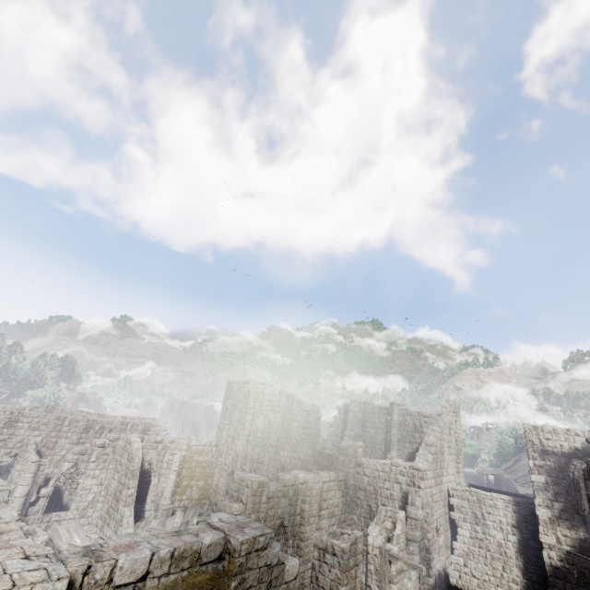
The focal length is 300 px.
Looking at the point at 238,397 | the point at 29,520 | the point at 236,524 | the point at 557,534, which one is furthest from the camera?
the point at 238,397

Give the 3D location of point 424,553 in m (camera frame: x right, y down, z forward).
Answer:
(7.25, 14.48, 16.52)

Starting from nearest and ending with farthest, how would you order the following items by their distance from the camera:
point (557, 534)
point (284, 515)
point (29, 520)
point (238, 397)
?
point (284, 515), point (557, 534), point (29, 520), point (238, 397)

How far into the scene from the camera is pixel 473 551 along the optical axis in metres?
19.6

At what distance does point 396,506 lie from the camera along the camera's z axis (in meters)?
18.5

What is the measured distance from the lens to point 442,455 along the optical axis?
876 inches

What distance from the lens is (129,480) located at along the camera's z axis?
20.0 m

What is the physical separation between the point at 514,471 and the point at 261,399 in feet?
143

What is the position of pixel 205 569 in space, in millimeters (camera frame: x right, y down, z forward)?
(-1976, 6028, 6484)

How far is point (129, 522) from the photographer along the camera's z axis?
1886cm

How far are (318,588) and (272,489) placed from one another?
5117 mm

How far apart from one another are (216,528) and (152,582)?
1.88 metres

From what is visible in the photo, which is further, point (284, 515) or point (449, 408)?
point (449, 408)

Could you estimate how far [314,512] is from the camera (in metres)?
16.8

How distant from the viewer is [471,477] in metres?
62.1

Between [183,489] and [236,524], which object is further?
[183,489]

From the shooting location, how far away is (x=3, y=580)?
13.7 feet

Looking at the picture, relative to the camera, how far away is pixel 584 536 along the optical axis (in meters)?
16.3

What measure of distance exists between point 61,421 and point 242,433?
578 inches

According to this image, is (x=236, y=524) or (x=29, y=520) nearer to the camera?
(x=236, y=524)

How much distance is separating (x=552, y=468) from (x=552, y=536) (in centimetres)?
355

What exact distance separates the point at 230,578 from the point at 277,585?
7.53 ft

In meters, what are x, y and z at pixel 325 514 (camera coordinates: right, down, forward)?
(1.89, 13.46, 18.06)
